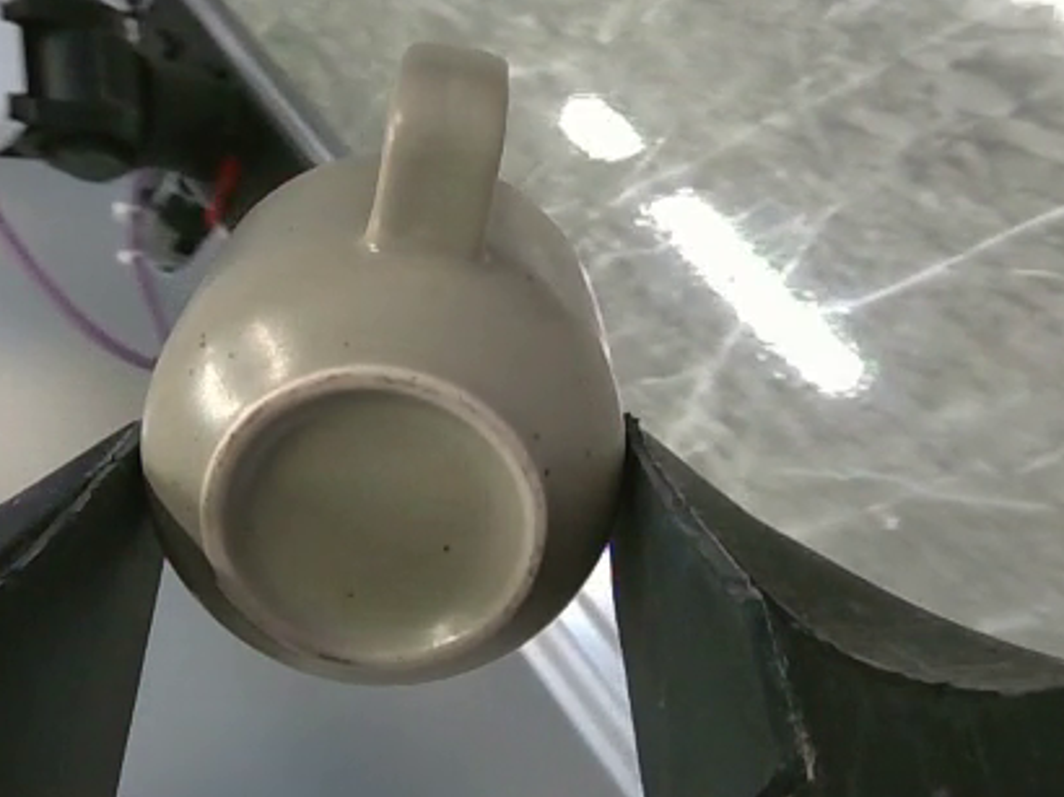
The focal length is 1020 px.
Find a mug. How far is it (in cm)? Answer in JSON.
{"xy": [382, 416], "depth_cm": 11.2}
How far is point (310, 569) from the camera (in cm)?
11.9
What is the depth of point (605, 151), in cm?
45.7
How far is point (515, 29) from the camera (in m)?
0.487
